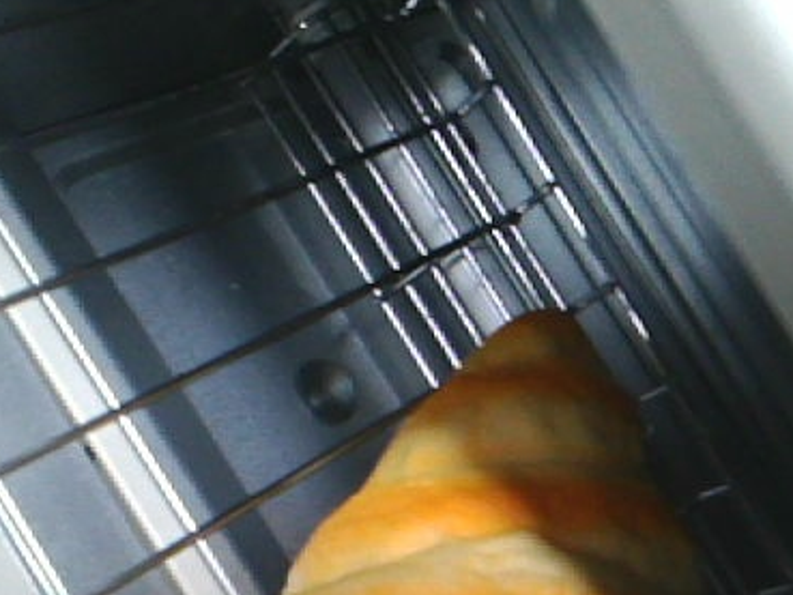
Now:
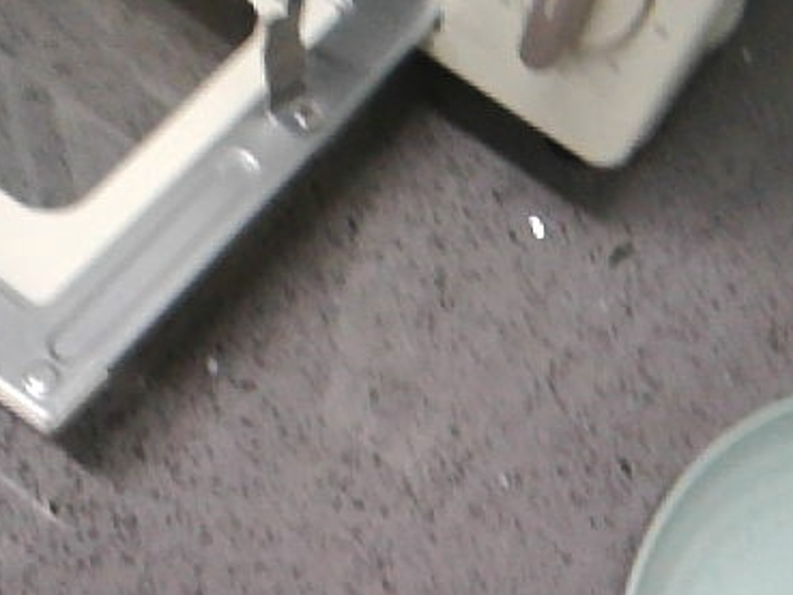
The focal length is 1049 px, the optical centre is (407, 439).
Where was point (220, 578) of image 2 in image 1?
out of view
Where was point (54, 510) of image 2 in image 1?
out of view
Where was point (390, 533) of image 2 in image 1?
out of view
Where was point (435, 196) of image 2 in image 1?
out of view
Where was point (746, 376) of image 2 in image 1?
out of view
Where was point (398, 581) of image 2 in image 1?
out of view
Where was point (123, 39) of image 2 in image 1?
out of view
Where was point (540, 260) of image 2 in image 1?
out of view
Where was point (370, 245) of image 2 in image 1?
out of view
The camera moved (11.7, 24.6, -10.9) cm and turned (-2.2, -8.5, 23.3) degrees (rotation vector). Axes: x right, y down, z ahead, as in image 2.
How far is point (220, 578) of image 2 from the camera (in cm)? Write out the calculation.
Match in image 1: out of view, so can't triangulate
Depth by eye ≈ 26.0 cm
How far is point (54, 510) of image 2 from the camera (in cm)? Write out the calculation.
Match in image 1: out of view, so can't triangulate
Depth by eye ≈ 25.8 cm
